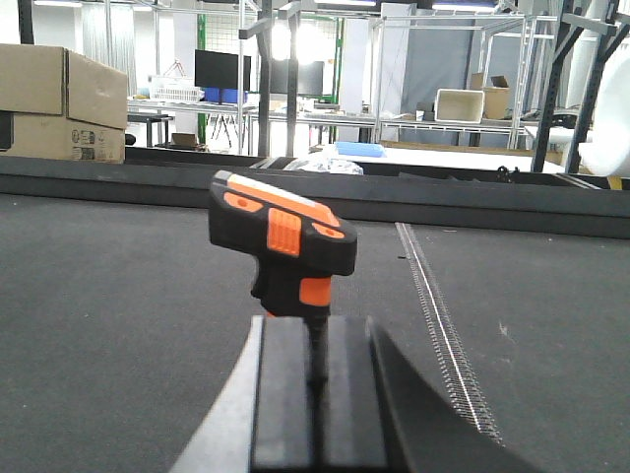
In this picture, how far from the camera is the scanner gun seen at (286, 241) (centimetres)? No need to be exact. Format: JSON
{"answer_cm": 30}
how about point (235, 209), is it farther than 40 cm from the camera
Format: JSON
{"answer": false}
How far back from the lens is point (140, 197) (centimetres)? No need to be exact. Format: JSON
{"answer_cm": 97}
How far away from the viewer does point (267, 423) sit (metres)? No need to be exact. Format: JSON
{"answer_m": 0.08}
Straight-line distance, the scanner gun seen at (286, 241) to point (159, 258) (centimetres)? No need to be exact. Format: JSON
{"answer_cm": 44}
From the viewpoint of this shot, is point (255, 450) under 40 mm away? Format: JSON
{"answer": false}
